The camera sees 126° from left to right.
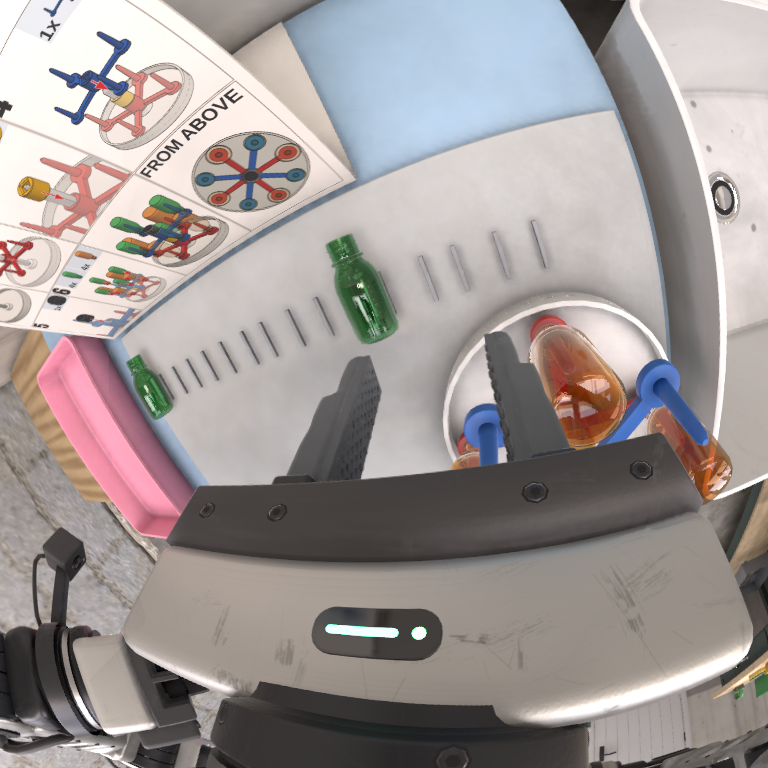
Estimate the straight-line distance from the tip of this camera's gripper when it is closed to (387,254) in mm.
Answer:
160

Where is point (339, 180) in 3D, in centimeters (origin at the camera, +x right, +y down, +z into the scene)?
(-3.6, -16.6, 25.2)

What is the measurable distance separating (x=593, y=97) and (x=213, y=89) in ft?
0.91

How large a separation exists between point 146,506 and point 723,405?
108.1cm

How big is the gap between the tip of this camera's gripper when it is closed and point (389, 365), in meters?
0.17

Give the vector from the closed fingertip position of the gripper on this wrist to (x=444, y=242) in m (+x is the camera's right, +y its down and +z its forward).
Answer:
(0.028, -0.104, 0.110)

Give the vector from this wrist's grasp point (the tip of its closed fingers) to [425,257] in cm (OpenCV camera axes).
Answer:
(1.3, -9.4, 12.0)

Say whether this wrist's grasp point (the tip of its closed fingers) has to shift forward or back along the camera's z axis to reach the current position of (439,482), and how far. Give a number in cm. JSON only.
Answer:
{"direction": "back", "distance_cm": 8.8}

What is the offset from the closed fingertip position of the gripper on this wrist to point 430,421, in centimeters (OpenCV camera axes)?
(2.6, 4.6, 19.1)

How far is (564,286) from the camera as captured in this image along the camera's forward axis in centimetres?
25.3

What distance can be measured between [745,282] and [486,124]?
591mm

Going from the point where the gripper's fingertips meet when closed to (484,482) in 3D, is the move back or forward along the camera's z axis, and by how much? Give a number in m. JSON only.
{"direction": "back", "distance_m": 0.091}

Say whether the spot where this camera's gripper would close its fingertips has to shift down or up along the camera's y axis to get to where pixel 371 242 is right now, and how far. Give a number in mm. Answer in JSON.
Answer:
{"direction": "up", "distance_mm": 109}

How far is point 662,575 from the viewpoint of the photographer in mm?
33

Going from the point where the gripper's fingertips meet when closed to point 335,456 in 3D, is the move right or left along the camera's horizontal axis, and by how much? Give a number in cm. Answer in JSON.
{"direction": "left", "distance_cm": 3.4}

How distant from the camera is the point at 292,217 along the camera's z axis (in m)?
0.29

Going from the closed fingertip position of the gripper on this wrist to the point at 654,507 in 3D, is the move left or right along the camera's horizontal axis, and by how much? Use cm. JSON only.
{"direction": "right", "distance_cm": 2.4}

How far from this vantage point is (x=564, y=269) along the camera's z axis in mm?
247

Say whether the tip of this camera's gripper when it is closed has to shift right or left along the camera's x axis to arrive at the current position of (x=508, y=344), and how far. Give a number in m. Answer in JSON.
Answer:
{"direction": "right", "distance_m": 0.027}

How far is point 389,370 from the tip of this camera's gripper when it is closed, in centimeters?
17.6
